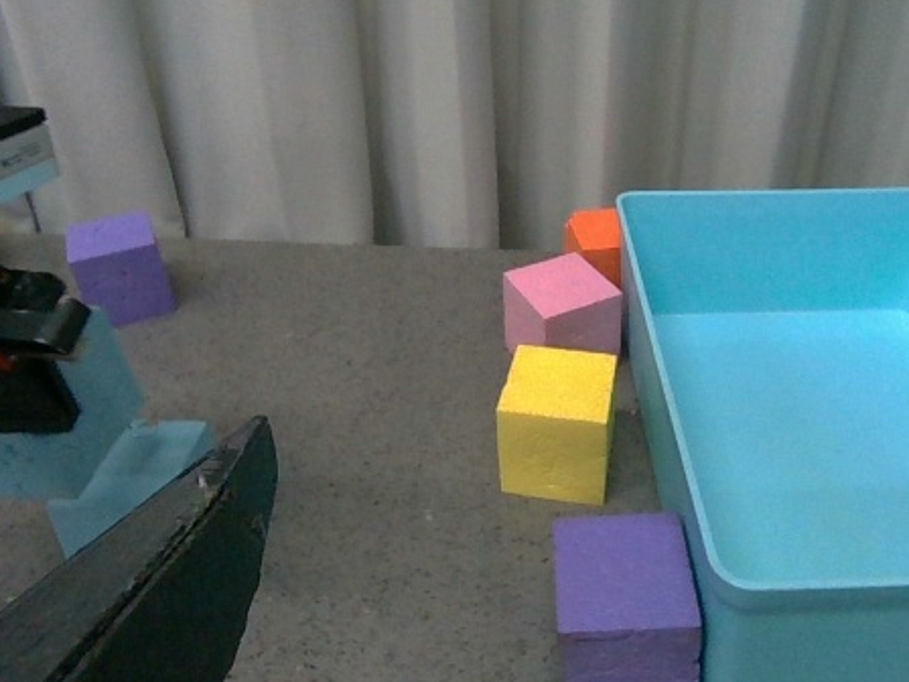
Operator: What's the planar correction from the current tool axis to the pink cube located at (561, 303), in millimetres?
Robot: It's 14 mm right and 213 mm down.
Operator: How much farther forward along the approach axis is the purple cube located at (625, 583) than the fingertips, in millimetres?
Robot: 149 mm or so.
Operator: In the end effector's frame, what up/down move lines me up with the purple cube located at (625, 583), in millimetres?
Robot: Move 219 mm down.
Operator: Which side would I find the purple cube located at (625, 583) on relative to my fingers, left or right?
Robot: I'd say right.
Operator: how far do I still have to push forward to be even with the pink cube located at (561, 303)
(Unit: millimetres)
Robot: Still 354 mm.
